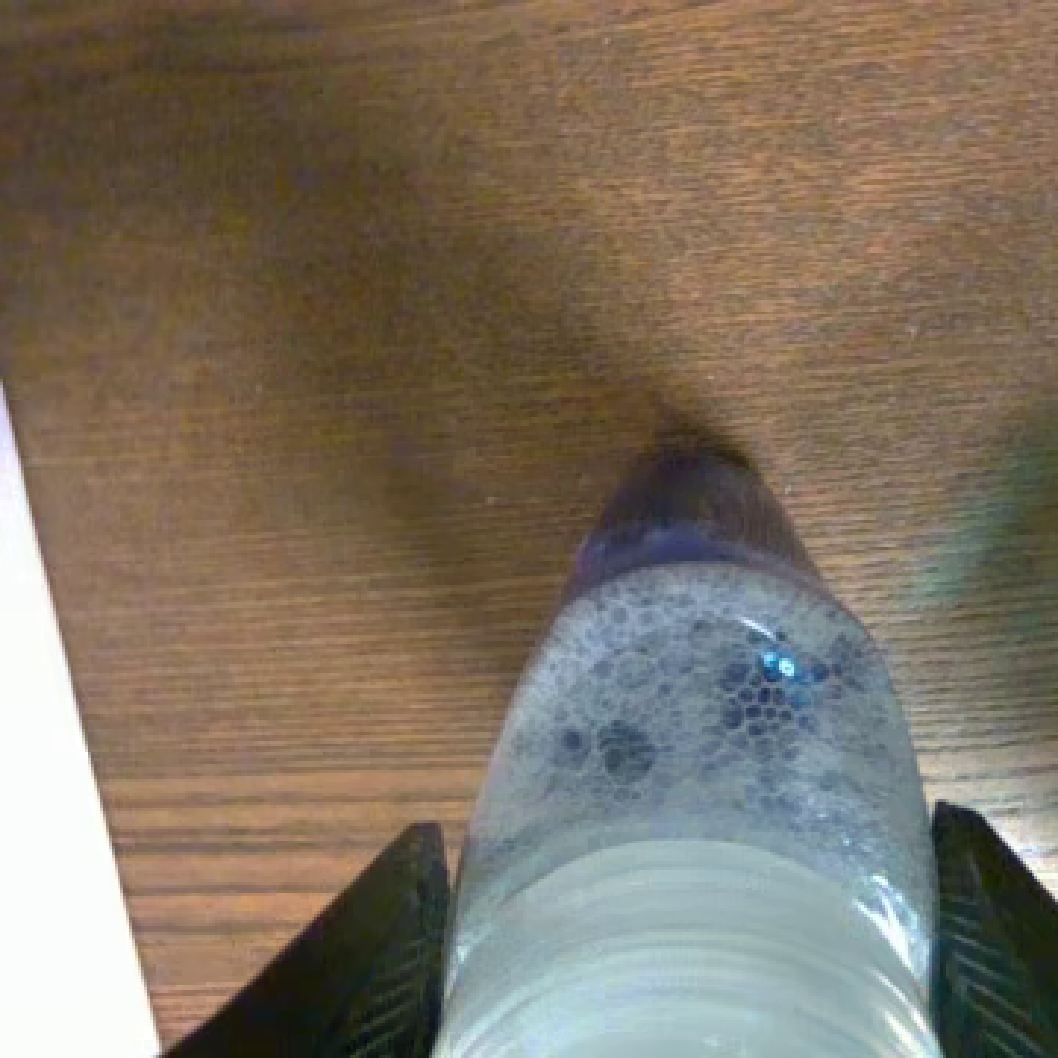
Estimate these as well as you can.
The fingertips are 0.095 meters off the tabletop.
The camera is 0.182 meters above the tabletop.
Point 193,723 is 0.000 meters above the tabletop.
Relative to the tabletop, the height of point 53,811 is 0.015 meters.
